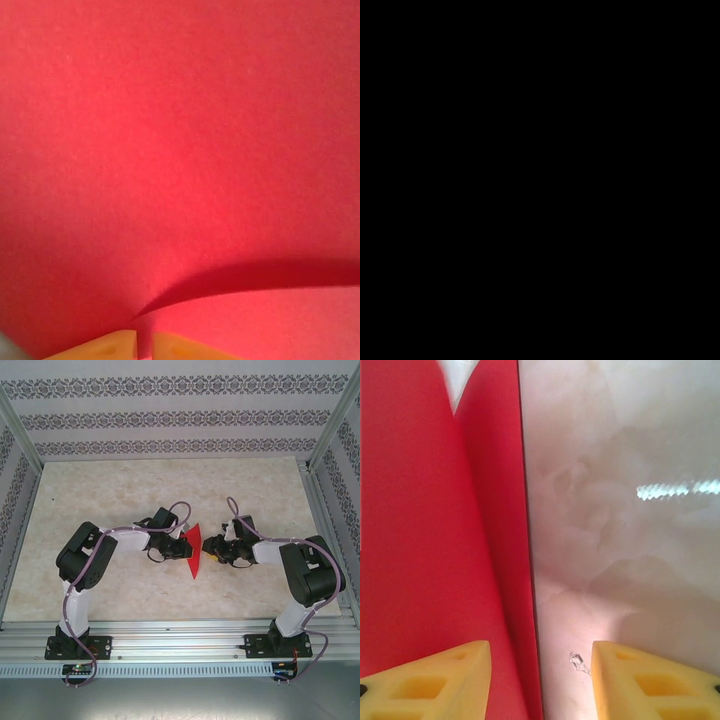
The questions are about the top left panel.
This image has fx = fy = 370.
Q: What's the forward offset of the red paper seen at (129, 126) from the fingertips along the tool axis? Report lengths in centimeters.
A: 0.8cm
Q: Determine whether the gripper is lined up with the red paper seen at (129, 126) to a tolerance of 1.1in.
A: no
